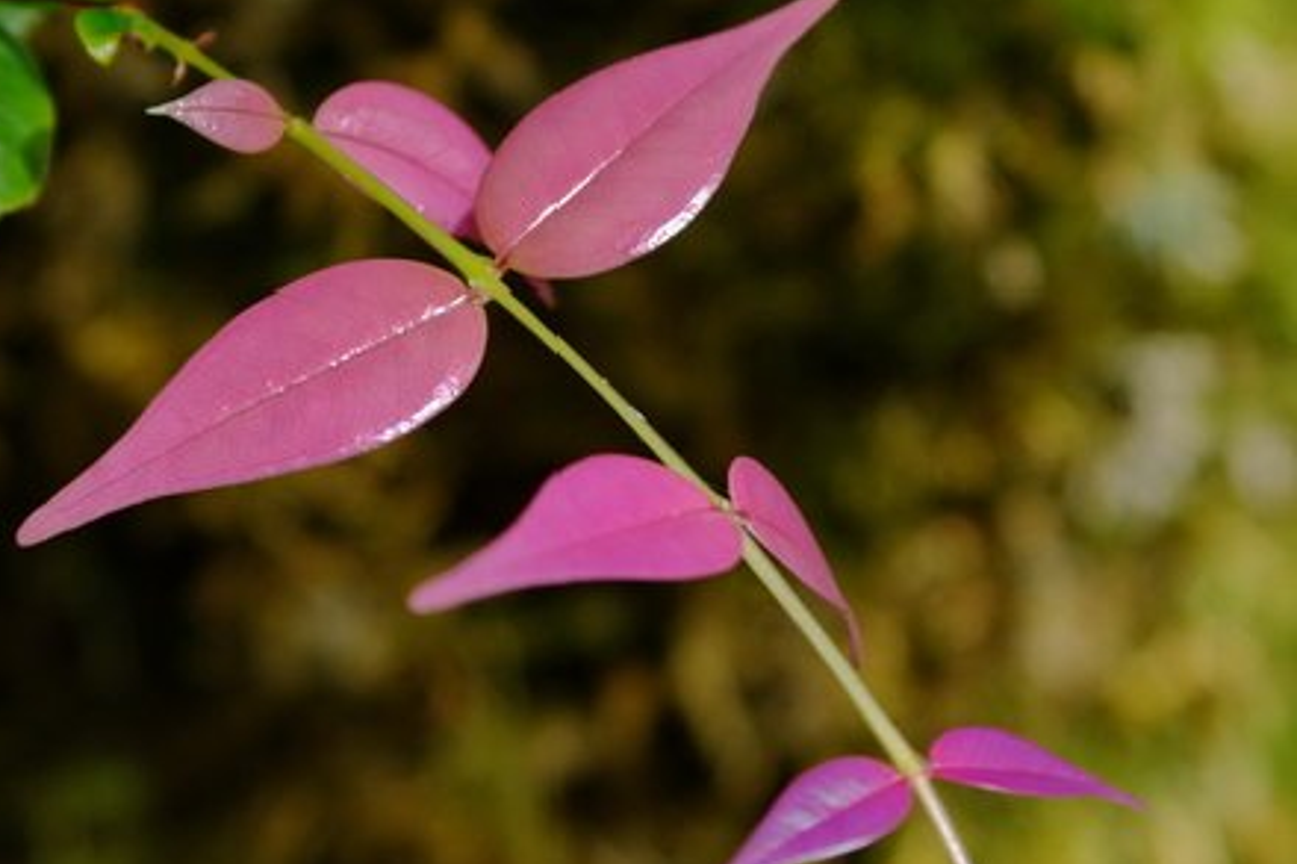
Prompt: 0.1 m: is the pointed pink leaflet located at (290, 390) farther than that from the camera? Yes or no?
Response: yes

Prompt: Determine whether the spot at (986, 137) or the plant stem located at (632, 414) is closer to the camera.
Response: plant stem located at (632, 414)

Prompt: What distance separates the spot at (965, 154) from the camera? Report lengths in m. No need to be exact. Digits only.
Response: 0.40

